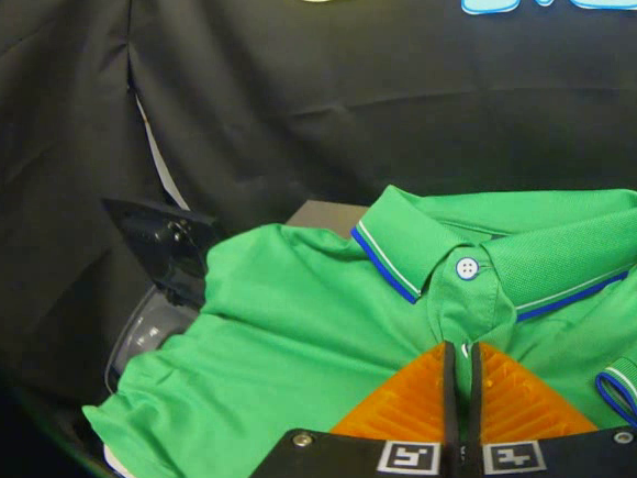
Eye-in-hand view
Q: the depth at the green polo shirt located at (286, 338) in inches? Roughly is fine.
A: approx. 8 inches
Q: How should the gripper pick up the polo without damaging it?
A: Pinch a fold of the fabric gently and lift slowly, without pulling on the buttons.
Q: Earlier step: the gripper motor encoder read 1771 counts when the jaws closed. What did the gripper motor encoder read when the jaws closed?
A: 1771 counts
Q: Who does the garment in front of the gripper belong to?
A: The photo can't tell me who owns it.
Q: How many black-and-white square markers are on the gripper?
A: Two
